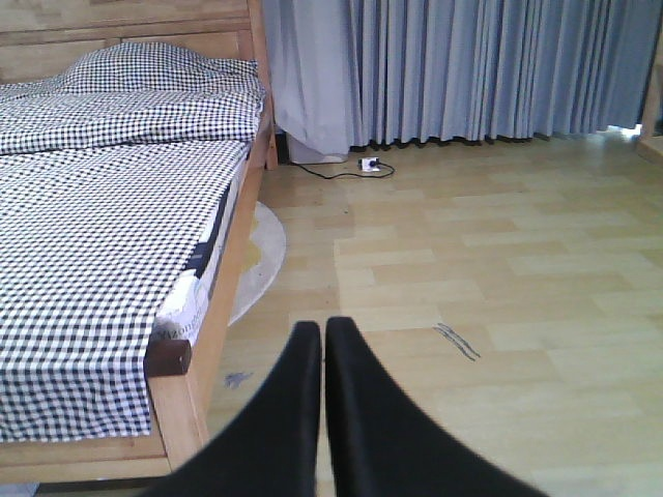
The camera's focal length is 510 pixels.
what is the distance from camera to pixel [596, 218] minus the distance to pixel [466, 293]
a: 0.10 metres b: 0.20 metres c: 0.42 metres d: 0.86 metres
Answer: c
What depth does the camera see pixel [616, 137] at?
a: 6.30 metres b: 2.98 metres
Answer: b
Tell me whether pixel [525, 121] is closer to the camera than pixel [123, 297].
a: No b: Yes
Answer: a
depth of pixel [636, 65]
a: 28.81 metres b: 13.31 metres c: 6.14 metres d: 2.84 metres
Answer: d
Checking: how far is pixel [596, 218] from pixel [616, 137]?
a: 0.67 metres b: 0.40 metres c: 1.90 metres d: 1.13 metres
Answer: d
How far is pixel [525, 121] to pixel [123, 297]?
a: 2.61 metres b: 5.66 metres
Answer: a
